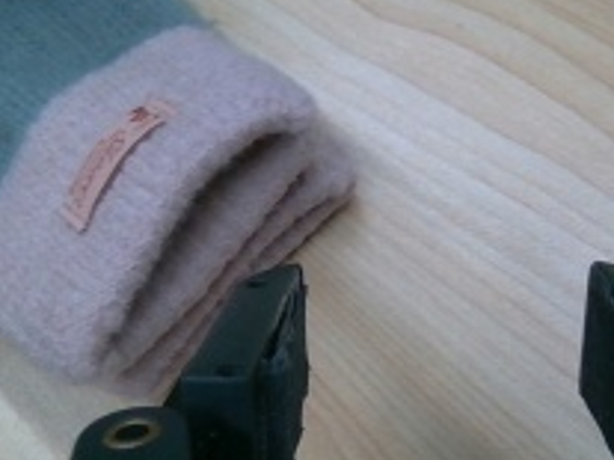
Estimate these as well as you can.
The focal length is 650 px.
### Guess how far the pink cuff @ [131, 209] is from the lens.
13.3 cm.

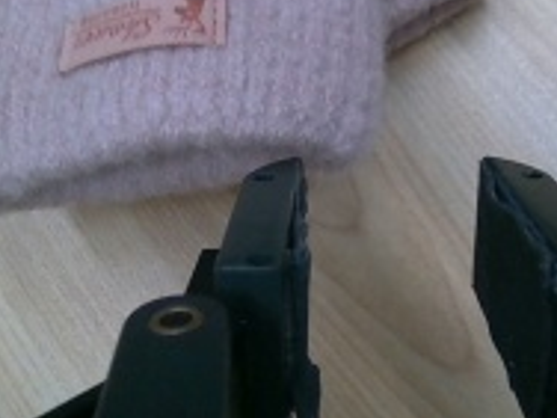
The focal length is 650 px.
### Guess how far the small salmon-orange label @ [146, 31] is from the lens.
11.4 cm.

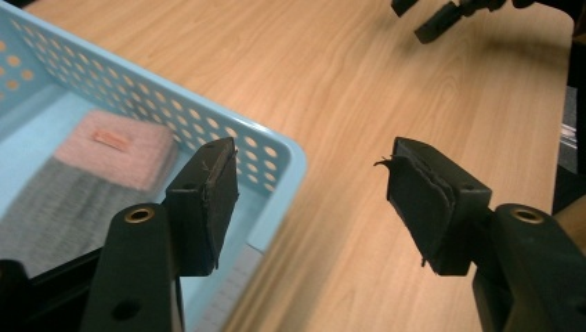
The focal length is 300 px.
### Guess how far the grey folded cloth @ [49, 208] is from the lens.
20.2 cm.

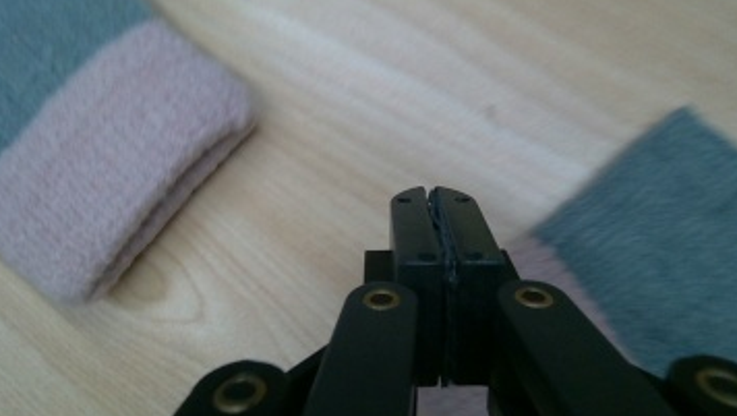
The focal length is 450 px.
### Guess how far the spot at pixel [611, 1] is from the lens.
14.8 cm.

